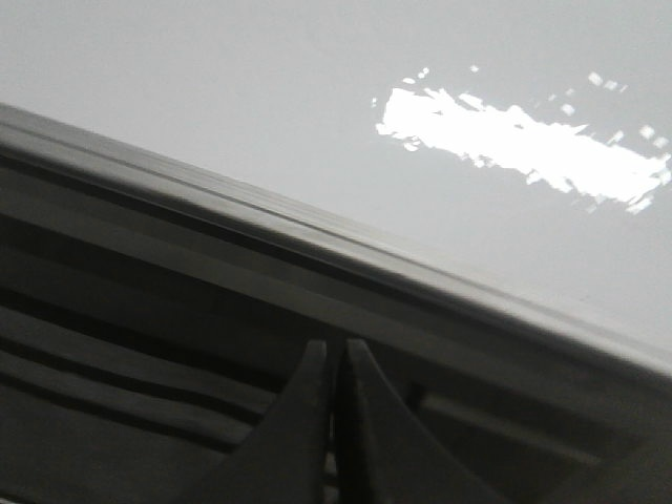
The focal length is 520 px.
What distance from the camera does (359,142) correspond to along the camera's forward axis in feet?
0.831

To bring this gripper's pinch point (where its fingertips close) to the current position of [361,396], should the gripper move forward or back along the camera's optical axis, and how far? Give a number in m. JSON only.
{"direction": "back", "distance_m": 0.028}

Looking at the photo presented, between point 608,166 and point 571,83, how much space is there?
4.7cm

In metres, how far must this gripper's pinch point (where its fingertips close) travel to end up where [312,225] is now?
0.122

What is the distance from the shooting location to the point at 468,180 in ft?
0.840

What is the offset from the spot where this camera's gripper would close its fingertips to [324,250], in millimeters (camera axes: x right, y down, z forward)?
(-5, -24, 117)

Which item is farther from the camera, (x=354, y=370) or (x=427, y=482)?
(x=354, y=370)

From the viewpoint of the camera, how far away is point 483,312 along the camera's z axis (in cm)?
24.4

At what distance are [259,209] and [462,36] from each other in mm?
141

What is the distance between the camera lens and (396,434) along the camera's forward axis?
0.077 meters

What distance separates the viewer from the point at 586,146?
0.876 feet

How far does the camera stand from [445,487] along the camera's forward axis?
6.4 cm

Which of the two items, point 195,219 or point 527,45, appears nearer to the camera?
point 195,219

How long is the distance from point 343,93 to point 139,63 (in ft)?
0.323

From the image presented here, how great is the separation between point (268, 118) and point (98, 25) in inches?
3.61

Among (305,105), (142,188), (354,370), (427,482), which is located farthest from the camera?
(305,105)

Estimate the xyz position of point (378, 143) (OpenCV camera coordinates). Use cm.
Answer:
(2.1, -4.3, 25.4)

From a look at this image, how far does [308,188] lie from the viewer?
246 mm

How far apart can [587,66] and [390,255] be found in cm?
15.0

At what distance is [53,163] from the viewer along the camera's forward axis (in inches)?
9.00

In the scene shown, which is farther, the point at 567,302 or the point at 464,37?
the point at 464,37

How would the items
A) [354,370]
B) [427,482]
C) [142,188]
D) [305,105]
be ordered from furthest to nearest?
[305,105] → [142,188] → [354,370] → [427,482]

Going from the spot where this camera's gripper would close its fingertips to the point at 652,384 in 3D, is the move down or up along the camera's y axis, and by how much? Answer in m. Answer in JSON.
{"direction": "down", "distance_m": 0.043}

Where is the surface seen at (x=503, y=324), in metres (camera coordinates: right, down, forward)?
(0.079, 0.045, 0.247)

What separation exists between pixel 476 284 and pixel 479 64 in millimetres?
114

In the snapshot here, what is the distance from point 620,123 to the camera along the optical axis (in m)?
0.271

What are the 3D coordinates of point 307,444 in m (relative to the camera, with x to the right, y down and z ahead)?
(-0.004, 0.030, 0.073)
